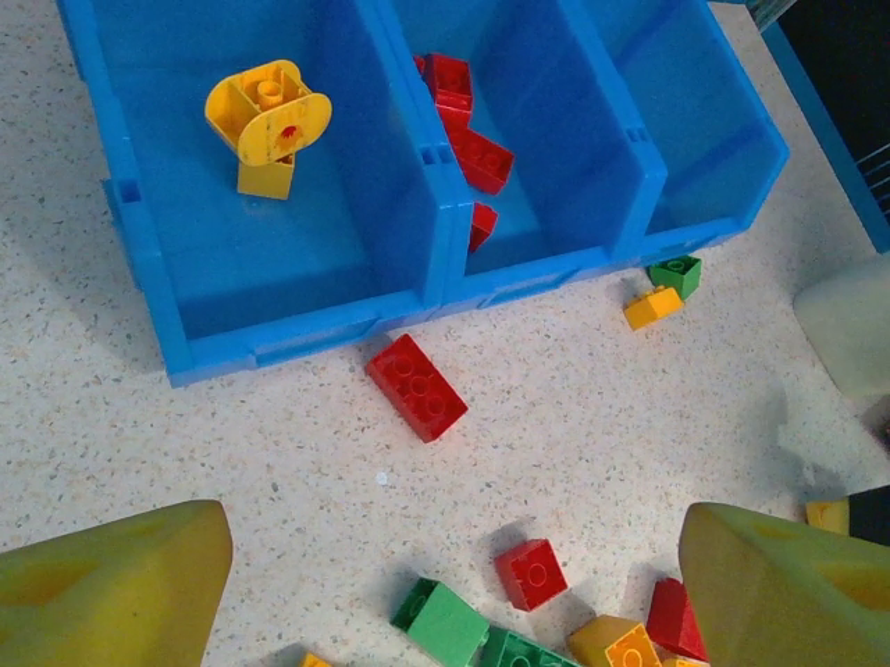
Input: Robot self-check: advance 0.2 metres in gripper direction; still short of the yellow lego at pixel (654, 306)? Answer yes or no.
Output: yes
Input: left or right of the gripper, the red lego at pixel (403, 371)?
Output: left
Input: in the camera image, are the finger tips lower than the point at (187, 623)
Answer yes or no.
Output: no
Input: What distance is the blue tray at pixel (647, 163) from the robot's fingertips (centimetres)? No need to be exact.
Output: 32
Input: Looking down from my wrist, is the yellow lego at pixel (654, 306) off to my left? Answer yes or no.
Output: no
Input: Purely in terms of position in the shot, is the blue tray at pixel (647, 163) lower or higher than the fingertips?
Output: higher
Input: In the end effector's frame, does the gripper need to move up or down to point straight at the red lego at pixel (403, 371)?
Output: down
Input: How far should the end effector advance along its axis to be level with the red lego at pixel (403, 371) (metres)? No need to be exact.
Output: 0.23
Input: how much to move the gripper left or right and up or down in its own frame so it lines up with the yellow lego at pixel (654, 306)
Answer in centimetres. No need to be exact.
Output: 16 right; 10 down
